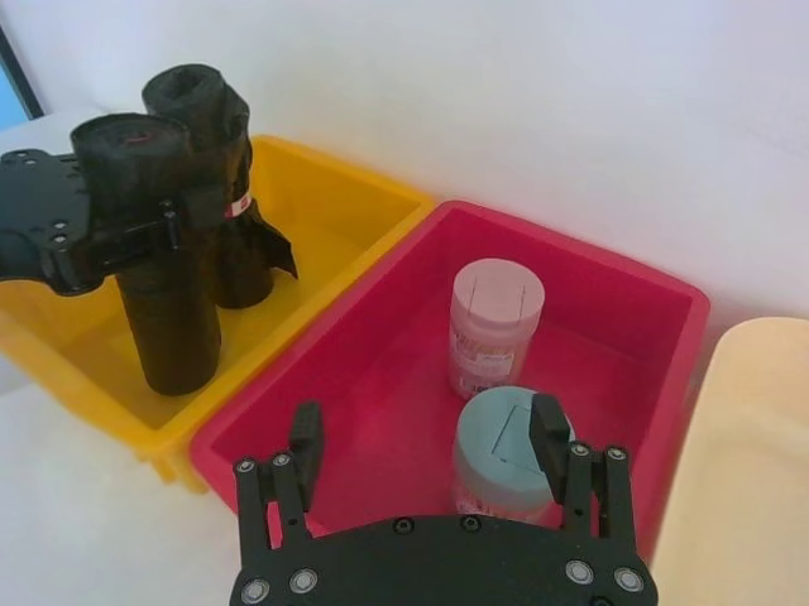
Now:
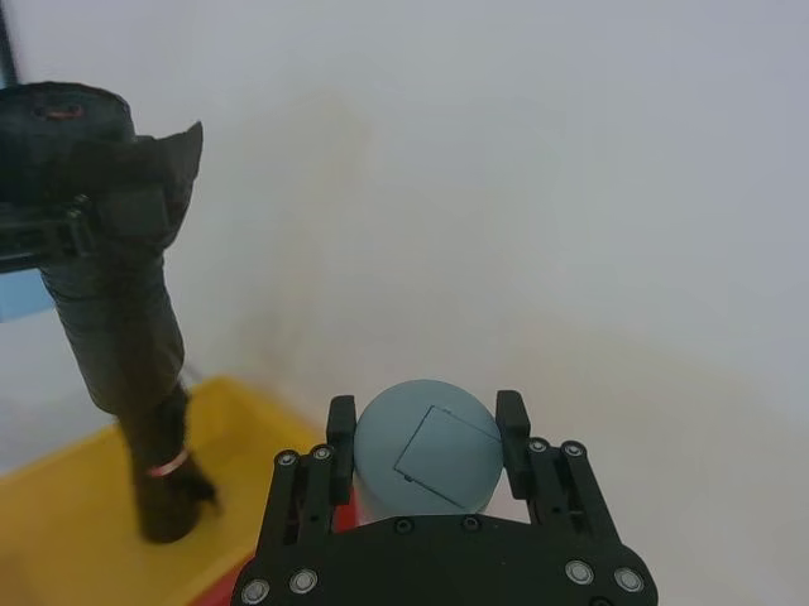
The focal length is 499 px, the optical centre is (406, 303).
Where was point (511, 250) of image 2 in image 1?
out of view
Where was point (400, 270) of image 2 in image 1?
out of view
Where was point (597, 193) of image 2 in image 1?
out of view
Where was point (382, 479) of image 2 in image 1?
moved
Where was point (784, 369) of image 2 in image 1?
out of view
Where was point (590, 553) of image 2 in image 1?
on the gripper
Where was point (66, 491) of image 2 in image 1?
hidden
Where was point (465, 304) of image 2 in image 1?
out of view
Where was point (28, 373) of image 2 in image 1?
hidden
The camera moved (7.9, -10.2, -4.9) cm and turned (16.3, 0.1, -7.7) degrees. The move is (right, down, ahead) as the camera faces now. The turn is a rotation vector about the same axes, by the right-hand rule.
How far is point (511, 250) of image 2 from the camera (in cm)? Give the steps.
In image 1: out of view, so can't triangulate
Estimated depth ≈ 26.7 cm
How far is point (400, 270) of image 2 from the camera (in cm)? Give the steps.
In image 1: out of view, so can't triangulate
Estimated depth ≈ 32.2 cm
